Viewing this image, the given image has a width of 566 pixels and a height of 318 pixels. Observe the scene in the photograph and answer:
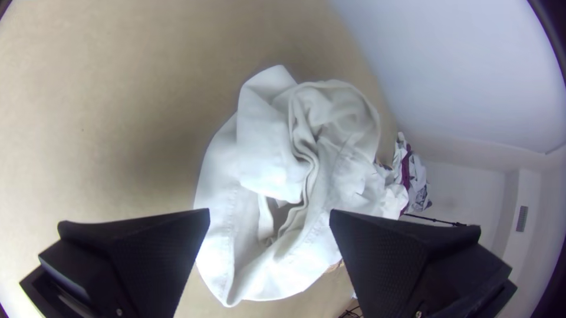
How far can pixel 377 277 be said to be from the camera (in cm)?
6.0

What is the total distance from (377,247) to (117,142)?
13.1 centimetres

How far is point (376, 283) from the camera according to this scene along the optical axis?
6.0 cm

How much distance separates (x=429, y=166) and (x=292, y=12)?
79.21 inches

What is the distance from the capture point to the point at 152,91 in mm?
97

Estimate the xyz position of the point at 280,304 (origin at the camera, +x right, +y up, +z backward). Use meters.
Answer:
(0.017, -0.194, -0.228)

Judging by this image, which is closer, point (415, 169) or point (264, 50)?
point (264, 50)

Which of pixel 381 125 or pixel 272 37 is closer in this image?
pixel 272 37

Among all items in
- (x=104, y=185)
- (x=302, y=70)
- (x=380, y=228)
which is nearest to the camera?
(x=380, y=228)

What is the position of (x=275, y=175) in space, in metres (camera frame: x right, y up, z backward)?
(0.004, -0.007, -0.117)

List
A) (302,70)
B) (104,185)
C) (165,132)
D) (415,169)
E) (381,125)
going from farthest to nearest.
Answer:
(415,169), (381,125), (302,70), (165,132), (104,185)

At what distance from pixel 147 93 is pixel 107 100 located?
0.082ft

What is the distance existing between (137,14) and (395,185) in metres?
0.524

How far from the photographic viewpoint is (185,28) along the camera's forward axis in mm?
102

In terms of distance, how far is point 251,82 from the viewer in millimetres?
142

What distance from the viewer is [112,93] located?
3.16 inches

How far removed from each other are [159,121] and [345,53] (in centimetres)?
29.1

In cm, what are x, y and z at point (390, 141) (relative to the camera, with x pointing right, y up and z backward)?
(41.5, 7.2, -60.3)

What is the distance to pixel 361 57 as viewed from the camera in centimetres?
33.1

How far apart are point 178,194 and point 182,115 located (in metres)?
0.049

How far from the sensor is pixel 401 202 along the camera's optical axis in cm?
41.2

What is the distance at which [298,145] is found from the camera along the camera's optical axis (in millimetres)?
123

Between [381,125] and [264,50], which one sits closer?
[264,50]
